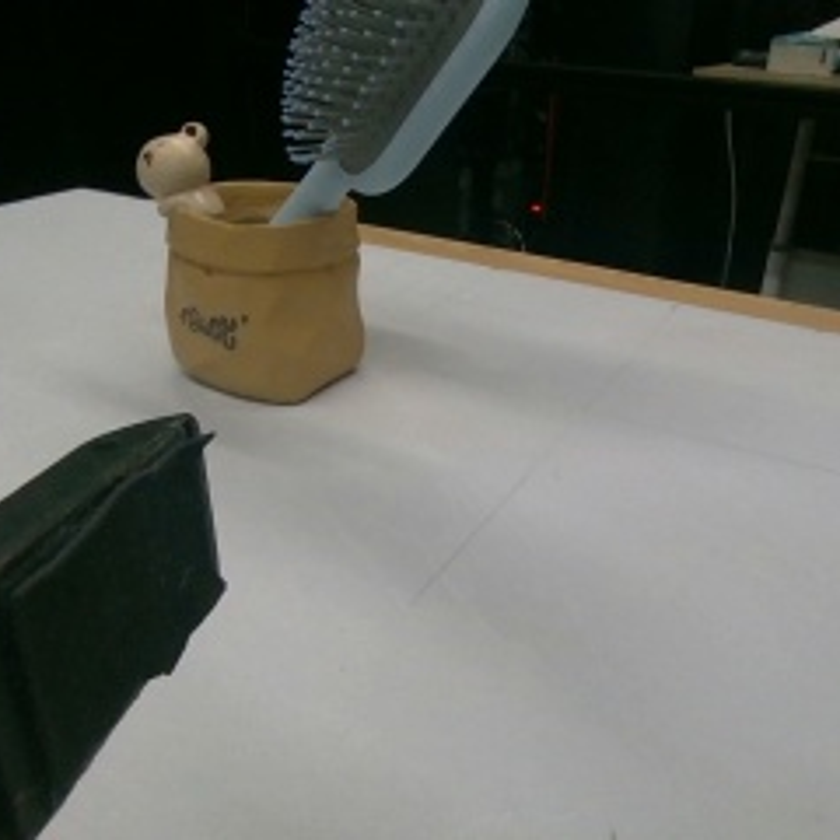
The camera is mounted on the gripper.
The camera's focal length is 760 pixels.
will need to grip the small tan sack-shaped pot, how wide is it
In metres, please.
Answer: 0.08
